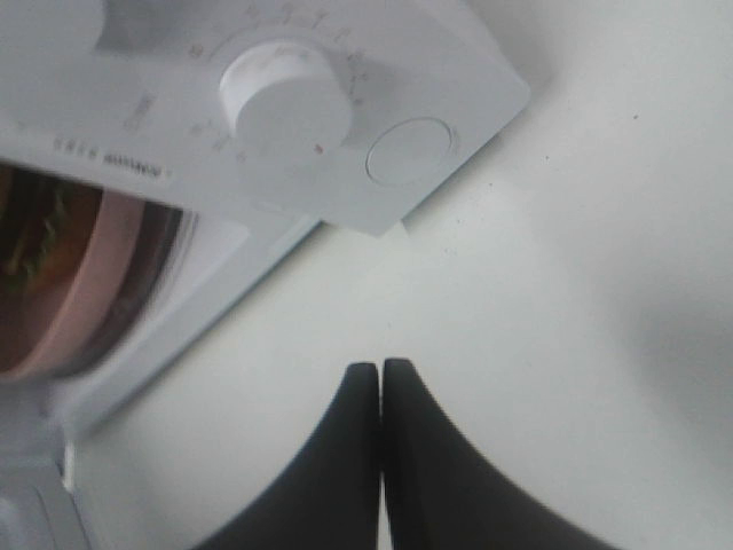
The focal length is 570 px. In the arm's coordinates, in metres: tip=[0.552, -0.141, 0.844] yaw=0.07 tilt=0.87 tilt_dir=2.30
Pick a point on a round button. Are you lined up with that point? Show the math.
Round button: pixel (411, 152)
Spot straight below the gripper: (542, 411)
Offset right in the picture: about -0.030 m
Offset up in the picture: about 0.097 m
Picture right, in the arm's axes = (cos(yaw), sin(yaw)) = (cos(0.07), sin(0.07)) = (0.998, 0.070)
Picture up, in the arm's axes = (-sin(yaw), cos(yaw)) = (-0.070, 0.998)
Move = offset right * picture right + offset up * picture up = -0.030 * (0.998, 0.070) + 0.097 * (-0.070, 0.998) = (-0.037, 0.095) m
Goal = tip + move = (0.552, -0.141) + (-0.037, 0.095) = (0.515, -0.046) m
Distance to move = sqrt((-0.037)^2 + 0.095^2) = 0.102 m
Lined up (within 0.02 m)? 0.102 >= 0.02, so no
